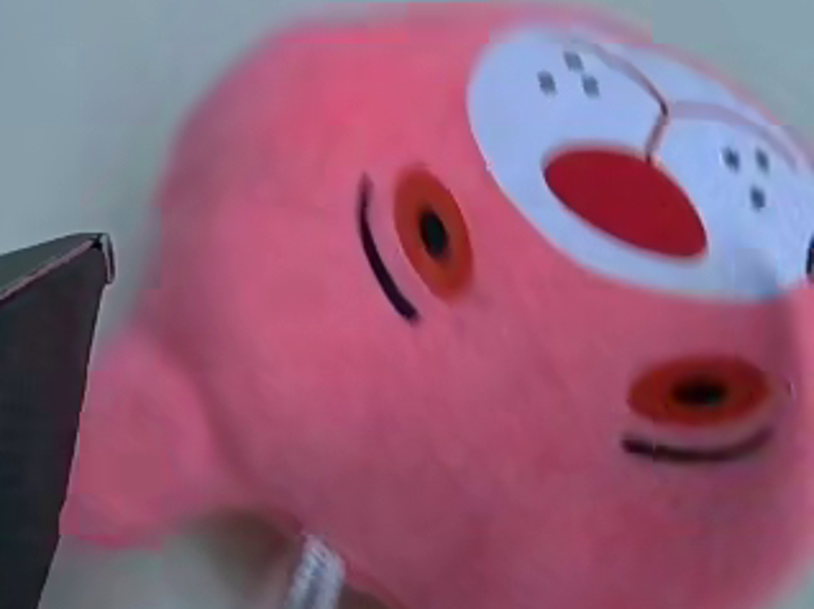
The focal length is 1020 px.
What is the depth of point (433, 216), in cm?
12.4
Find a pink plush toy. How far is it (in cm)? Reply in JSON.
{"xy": [482, 321], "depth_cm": 11.3}
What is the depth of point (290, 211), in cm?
12.4
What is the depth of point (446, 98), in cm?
12.9
